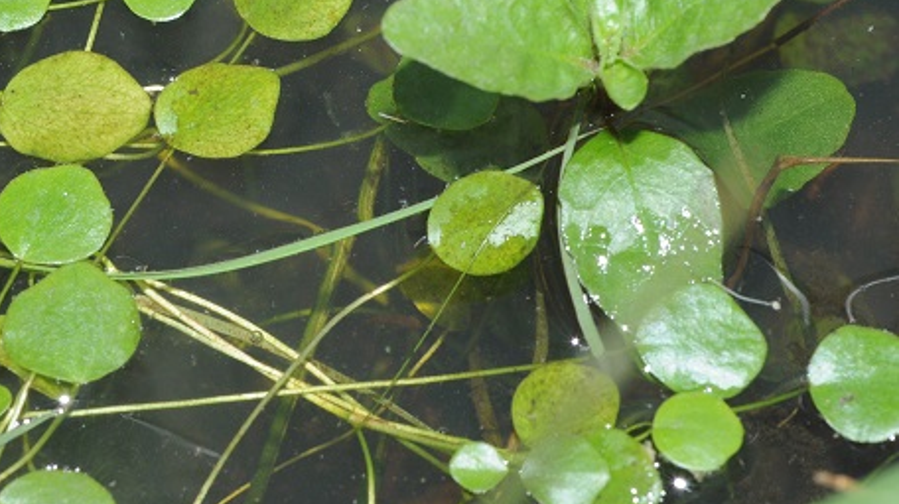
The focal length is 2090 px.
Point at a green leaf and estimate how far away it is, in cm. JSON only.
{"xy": [495, 34], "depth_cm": 27.9}
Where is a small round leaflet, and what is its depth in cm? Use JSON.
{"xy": [71, 107], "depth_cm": 30.4}
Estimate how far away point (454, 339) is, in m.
0.296
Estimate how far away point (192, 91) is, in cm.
30.5
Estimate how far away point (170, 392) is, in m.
0.295
